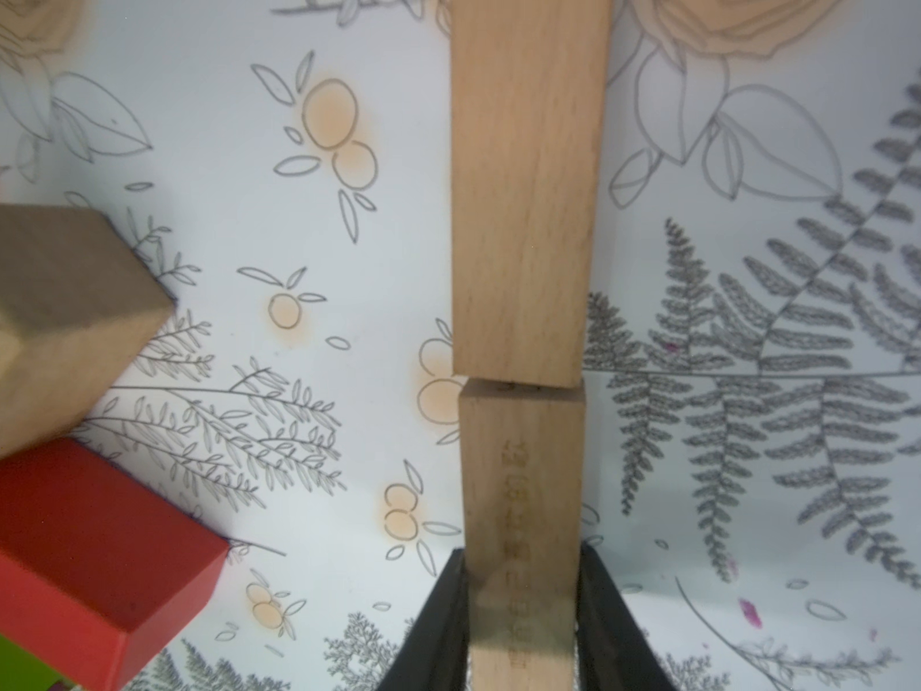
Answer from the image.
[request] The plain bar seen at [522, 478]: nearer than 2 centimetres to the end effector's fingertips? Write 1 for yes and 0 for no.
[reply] 0
